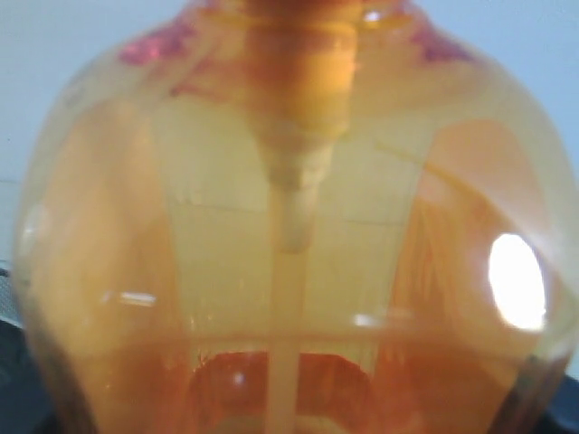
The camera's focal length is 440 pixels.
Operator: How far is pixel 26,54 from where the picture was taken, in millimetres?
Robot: Approx. 379 millimetres.
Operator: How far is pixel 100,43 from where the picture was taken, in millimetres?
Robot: Approx. 365 millimetres.
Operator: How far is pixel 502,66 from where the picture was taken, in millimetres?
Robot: Approx. 332 millimetres.
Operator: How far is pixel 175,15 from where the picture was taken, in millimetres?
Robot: Approx. 347 millimetres.
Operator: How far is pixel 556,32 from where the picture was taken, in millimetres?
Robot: Approx. 312 millimetres.
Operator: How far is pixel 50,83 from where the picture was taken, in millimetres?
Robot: Approx. 390 millimetres.
